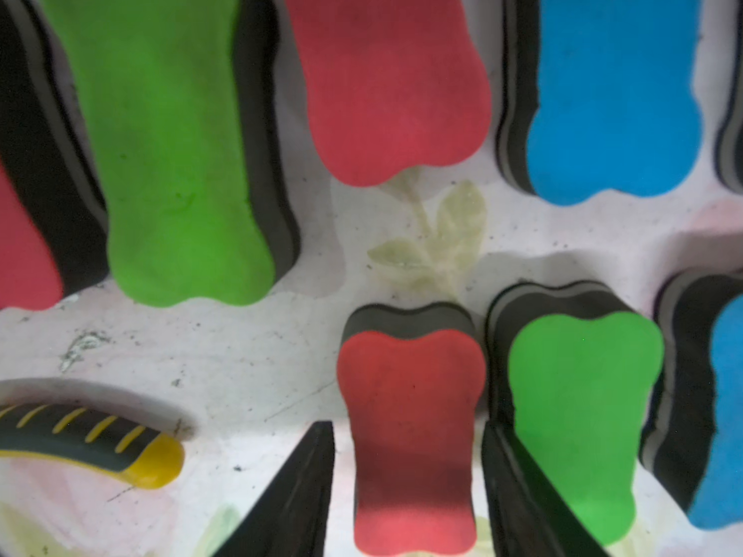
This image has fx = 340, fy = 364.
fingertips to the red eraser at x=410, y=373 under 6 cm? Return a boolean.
true

